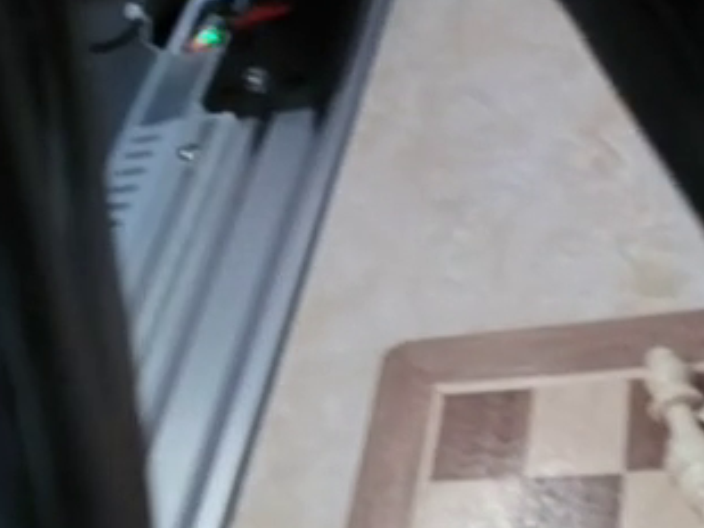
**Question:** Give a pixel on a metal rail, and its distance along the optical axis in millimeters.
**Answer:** (213, 281), 480 mm

